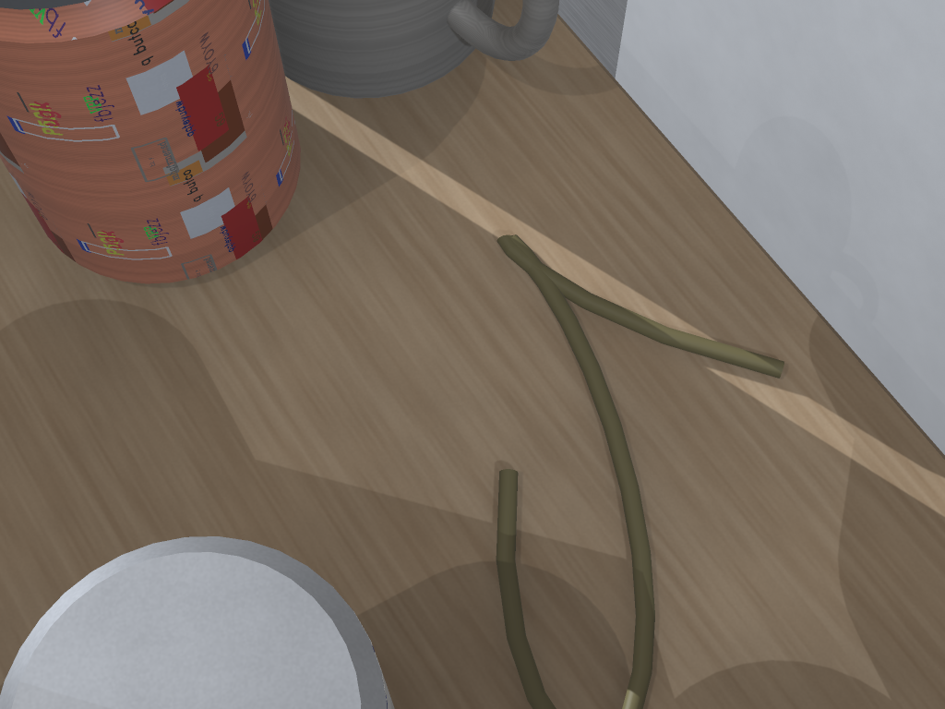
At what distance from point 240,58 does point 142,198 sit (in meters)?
0.046

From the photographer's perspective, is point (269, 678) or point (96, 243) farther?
point (96, 243)

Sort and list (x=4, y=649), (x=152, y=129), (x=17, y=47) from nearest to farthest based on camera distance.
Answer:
(x=17, y=47) → (x=152, y=129) → (x=4, y=649)

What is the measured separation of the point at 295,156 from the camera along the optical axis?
38.5 cm

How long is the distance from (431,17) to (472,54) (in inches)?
1.39

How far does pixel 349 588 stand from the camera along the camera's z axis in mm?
346

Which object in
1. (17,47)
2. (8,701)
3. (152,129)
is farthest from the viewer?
(152,129)

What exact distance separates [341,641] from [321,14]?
21.7 cm

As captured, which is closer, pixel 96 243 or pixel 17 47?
pixel 17 47

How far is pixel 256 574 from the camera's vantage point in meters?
0.223

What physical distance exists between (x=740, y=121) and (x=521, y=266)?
633 mm

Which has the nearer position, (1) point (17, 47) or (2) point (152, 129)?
(1) point (17, 47)

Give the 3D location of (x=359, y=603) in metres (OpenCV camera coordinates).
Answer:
(-0.030, 0.066, 0.345)

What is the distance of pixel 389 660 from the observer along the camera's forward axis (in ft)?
1.111

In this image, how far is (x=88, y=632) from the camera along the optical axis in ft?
0.720

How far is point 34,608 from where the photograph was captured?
13.56 inches

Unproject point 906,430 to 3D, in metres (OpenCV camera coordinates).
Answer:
(0.122, 0.021, 0.365)

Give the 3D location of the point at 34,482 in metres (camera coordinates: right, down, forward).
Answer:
(-0.121, 0.035, 0.359)

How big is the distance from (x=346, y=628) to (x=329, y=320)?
0.556ft

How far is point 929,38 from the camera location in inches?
29.11

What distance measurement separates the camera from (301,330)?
0.378 meters

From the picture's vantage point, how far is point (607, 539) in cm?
35.2

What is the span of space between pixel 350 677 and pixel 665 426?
170 millimetres
